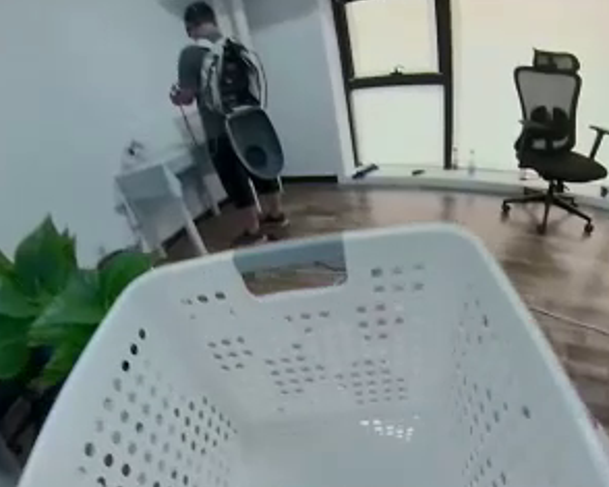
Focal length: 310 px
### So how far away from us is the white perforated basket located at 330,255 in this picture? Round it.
23cm

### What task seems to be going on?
A white laundry-style basket seems to be being carried or moved through a room.

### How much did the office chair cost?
Can't tell from the photo.

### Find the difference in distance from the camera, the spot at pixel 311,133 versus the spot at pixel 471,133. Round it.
46cm

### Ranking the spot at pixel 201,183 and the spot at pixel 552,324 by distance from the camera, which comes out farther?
the spot at pixel 201,183

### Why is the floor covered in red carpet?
It isn't red carpet; the floor looks like brown wood.

